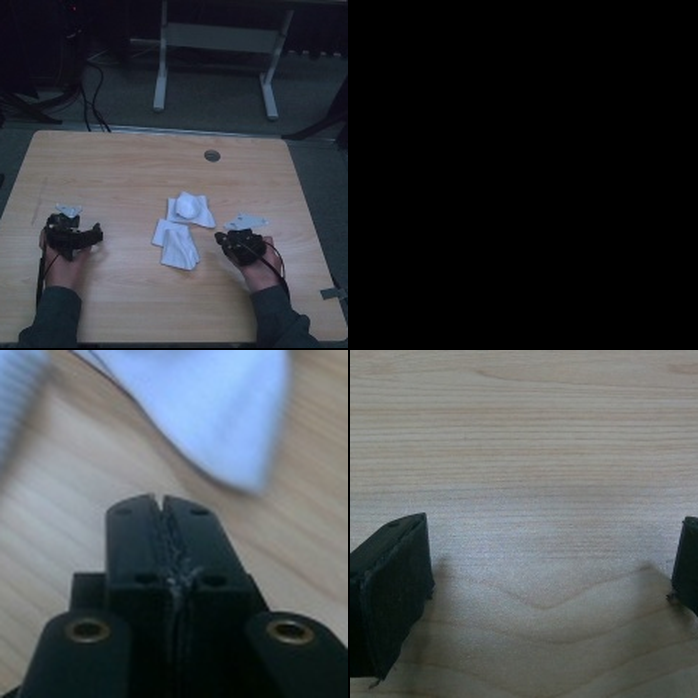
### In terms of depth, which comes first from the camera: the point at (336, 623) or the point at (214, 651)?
the point at (214, 651)

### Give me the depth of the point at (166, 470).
169 mm

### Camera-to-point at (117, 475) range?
165 mm

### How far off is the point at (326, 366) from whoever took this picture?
200 mm

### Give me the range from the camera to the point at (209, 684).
76 mm

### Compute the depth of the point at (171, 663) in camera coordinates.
78 mm

